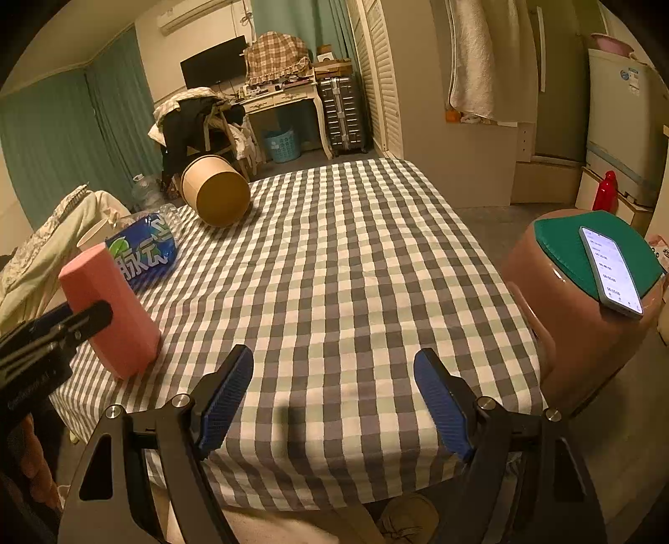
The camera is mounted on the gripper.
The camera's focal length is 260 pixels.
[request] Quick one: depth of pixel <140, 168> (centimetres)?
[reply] ~236.5 centimetres
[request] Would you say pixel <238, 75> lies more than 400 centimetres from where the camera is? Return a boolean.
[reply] false
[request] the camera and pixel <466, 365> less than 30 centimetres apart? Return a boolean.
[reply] true
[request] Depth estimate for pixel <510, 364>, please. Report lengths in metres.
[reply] ~0.113 metres
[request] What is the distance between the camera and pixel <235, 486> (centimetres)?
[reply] ~11.9 centimetres
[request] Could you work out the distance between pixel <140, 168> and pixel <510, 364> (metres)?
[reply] ~3.724 metres
